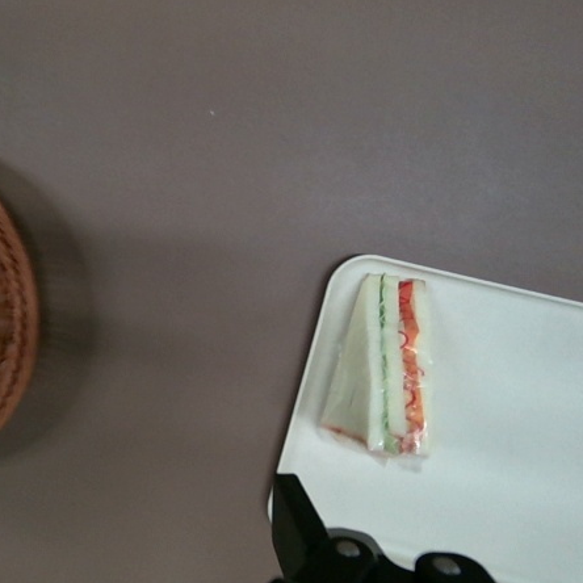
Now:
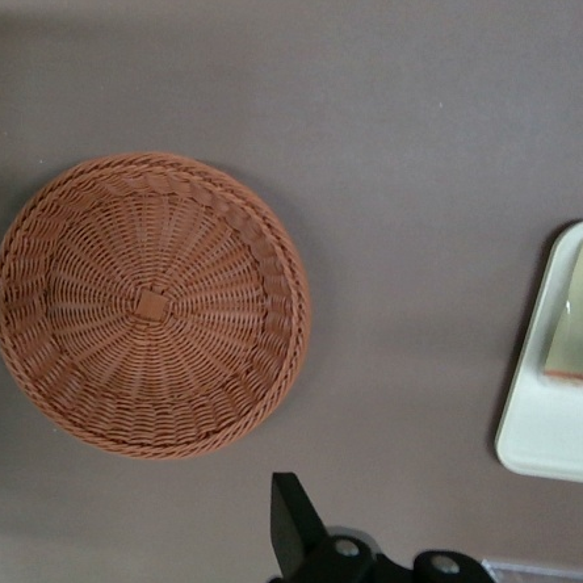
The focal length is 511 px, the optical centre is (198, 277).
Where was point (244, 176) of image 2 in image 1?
[5, 168]
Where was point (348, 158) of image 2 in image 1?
[114, 159]
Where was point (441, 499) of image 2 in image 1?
[212, 563]
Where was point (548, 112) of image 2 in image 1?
[325, 132]
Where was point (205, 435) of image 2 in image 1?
out of view
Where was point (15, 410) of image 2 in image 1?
out of view
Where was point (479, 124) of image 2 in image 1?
[253, 137]
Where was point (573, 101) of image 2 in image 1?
[350, 123]
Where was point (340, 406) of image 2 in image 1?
[101, 439]
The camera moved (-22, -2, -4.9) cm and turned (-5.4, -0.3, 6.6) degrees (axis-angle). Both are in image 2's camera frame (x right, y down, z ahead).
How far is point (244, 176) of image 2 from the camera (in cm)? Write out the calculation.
In image 1: (5, 168)
Lens distortion: small
Without the rotation = (5, 168) rotated by (5.4, 0.3, -6.6) degrees = (-11, 140)
Parallax in x = -11 − 244 = -255 px
Pixels from centre = -11 − 198 = -209 px
Depth = (focal length × move right − pixels from centre × move ahead) / parallax = (511 × (-22) − (-209) × (-4.9)) / (-255) = (-11242 − 1024.1) / (-255) = -12266.1 / (-255) = 48.1 cm
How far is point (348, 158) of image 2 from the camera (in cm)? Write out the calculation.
In image 1: (114, 159)
Lens distortion: small
Without the rotation = (114, 159) rotated by (5.4, 0.3, -6.6) degrees = (98, 118)
Parallax in x = 98 − 348 = -250 px
Pixels from centre = 98 − 198 = -100 px
Depth = (focal length × move right − pixels from centre × move ahead) / parallax = (511 × (-22) − (-100) × (-4.9)) / (-250) = (-11242 − 490) / (-250) = -11732 / (-250) = 46.9 cm
